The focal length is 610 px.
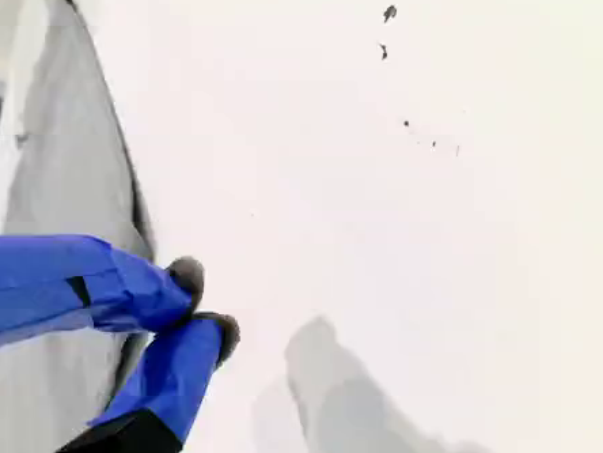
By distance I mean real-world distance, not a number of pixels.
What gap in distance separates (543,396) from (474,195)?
0.123 feet

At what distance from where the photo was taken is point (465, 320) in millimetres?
114

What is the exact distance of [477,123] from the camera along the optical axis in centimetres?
11.9

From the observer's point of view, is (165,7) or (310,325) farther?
(165,7)

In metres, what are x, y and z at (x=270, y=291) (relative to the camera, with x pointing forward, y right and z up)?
(0.168, -0.008, -0.018)

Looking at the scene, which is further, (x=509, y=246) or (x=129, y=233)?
(x=129, y=233)

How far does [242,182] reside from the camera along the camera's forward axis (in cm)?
19.0

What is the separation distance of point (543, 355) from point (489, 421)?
0.02m

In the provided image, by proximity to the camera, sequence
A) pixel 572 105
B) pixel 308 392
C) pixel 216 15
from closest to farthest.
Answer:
1. pixel 572 105
2. pixel 308 392
3. pixel 216 15

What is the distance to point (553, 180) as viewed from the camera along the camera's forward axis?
10.4cm

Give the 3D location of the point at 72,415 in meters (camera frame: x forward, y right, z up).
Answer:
(0.278, -0.107, -0.089)

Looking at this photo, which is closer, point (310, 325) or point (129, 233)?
point (310, 325)

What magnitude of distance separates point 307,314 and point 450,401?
4.8cm

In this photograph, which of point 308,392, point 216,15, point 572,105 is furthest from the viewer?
point 216,15

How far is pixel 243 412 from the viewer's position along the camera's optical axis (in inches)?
6.70

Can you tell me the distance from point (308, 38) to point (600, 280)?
0.10m

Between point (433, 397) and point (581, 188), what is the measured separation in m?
0.05

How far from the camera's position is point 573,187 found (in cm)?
10.1

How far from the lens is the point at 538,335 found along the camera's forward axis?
0.335 feet

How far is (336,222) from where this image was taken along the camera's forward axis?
5.87 inches

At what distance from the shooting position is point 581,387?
9.5cm

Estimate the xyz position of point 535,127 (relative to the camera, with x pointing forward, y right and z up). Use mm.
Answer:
(108, 39, 17)

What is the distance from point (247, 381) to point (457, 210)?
0.08 m
